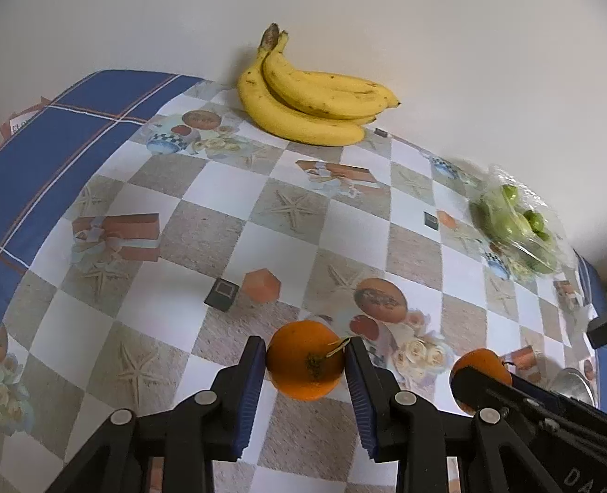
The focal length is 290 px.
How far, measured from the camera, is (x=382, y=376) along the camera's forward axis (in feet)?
0.295

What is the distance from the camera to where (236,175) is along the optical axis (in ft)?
0.919

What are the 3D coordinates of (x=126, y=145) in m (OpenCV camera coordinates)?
(-0.205, -0.122, 0.273)

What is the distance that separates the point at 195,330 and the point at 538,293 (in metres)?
0.439

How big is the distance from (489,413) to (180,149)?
13.17 inches

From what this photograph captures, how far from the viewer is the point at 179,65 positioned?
37.9 centimetres

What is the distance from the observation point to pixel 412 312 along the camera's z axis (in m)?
0.242

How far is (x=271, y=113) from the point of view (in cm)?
31.4

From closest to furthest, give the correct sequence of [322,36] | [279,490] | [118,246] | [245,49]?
[279,490] → [118,246] → [322,36] → [245,49]

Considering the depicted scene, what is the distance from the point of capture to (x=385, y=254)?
0.269 metres

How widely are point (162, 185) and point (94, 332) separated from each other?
15.2 cm

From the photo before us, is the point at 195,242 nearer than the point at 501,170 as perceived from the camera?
Yes

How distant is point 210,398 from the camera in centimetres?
7.5

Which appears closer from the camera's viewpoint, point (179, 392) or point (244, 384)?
point (244, 384)

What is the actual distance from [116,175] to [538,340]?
538 mm

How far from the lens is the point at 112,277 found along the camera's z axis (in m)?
0.193

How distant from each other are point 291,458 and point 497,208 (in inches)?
14.45

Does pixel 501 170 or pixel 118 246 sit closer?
pixel 118 246

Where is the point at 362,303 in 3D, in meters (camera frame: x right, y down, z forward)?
(0.050, 0.048, 0.236)

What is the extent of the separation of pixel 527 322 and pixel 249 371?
1.183 ft

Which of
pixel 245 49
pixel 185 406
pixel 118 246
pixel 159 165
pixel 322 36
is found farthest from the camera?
pixel 245 49

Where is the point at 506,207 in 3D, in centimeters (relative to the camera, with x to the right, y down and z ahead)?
(26.9, -5.8, 31.1)

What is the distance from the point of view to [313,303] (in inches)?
8.86
